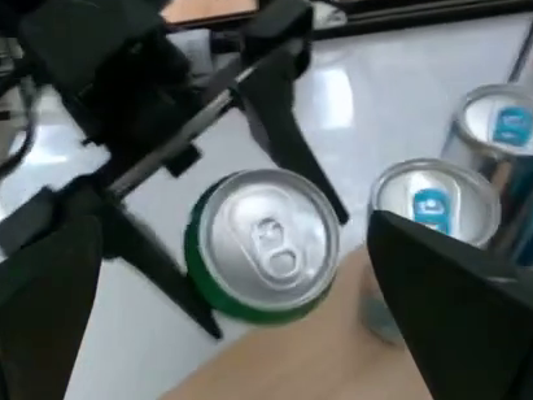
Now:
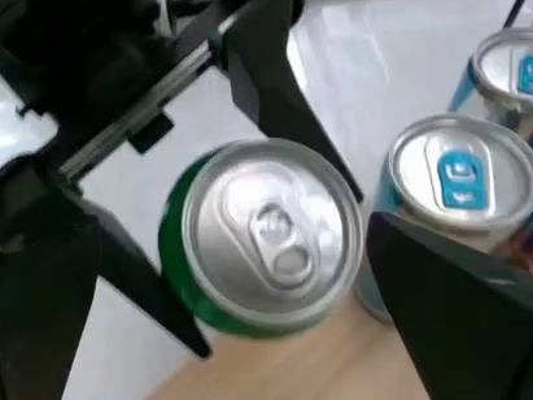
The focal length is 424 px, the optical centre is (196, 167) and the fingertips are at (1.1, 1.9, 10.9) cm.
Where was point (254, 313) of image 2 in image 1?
[255, 301]
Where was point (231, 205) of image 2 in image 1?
[238, 218]
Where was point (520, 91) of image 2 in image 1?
[495, 140]
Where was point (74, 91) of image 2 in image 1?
[122, 128]
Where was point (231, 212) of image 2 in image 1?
[238, 223]
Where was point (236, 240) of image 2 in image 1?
[241, 245]
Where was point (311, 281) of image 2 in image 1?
[300, 277]
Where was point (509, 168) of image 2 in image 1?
[473, 205]
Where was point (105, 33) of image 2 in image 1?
[148, 83]
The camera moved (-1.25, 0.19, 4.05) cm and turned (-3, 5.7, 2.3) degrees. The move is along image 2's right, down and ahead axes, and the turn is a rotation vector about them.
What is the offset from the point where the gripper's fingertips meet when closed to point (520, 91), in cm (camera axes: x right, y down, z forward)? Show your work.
In image 1: (495, 140)
Lens distortion: small
Corrected for the turn = (495, 140) rotated by (3, -5.7, -2.3) degrees = (435, 109)
Parallax in x = 435 − 520 = -85 px
Pixels from centre = 435 − 196 = 239 px
Depth = (focal length × move right − pixels from centre × move ahead) / parallax = (424 × (-1.25) − 239 × 4.05) / (-85) = (-530 − 967.95) / (-85) = -1497.95 / (-85) = 17.6 cm
Right of the camera ≈ 13.7 cm
Down from the camera ≈ -3.2 cm
Offset = (right, down, depth) − fingertips = (13.7, -3.2, 17.6) − (1.1, 1.9, 10.9) = (12.6, -5.1, 6.7) cm
Between the fingers? no
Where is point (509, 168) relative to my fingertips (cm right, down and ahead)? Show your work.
In image 1: (473, 205)
Lens distortion: small
Corrected for the turn = (473, 205) rotated by (3, -5.7, -2.3) degrees = (416, 172)
Parallax in x = 416 − 509 = -93 px
Pixels from centre = 416 − 196 = 220 px
Depth = (focal length × move right − pixels from centre × move ahead) / parallax = (424 × (-1.25) − 220 × 4.05) / (-93) = (-530 − 891) / (-93) = -1421 / (-93) = 15.3 cm
Right of the camera = (x − centre x) × depth / focal length = (509 − 196) × 15.3 / 424 = 11.3 cm
Down from the camera = (y − centre y) × depth / focal length = (168 − 167) × 15.3 / 424 = 0.0 cm
Offset = (right, down, depth) − fingertips = (11.3, 0.0, 15.3) − (1.1, 1.9, 10.9) = (10.2, -1.9, 4.4) cm
Between the fingers? no
